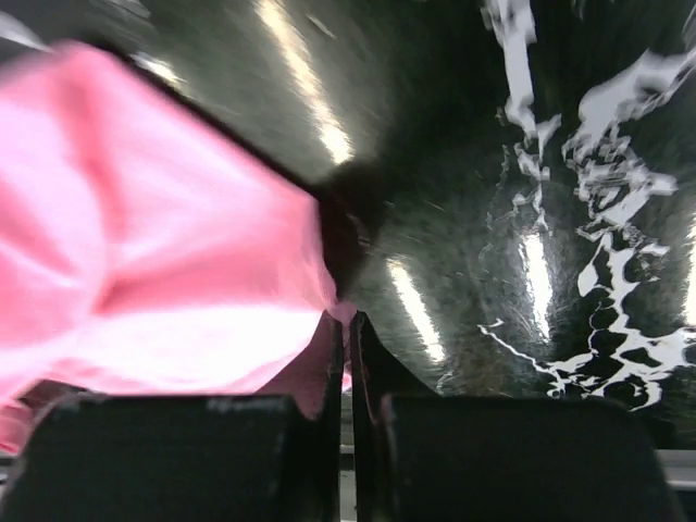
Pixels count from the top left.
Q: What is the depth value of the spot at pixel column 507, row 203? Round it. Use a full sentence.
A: In camera coordinates, the spot at pixel column 507, row 203 has a depth of 5 inches.
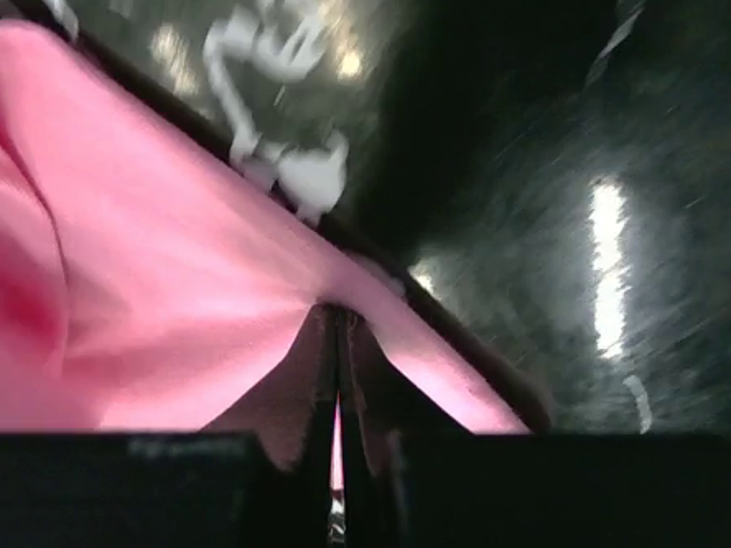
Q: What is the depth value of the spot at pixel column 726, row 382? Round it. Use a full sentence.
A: In camera coordinates, the spot at pixel column 726, row 382 has a depth of 5 inches.
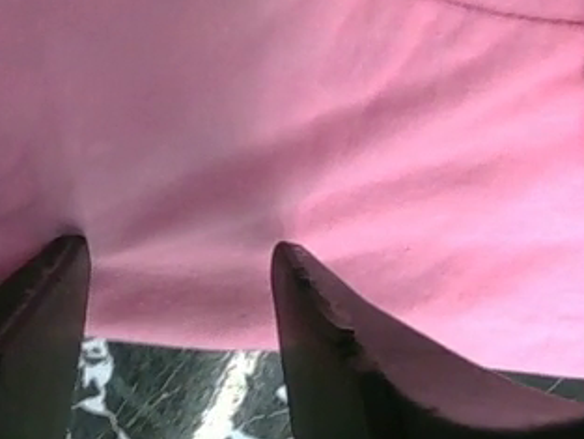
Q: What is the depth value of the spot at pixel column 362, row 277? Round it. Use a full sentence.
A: In camera coordinates, the spot at pixel column 362, row 277 has a depth of 7 inches.
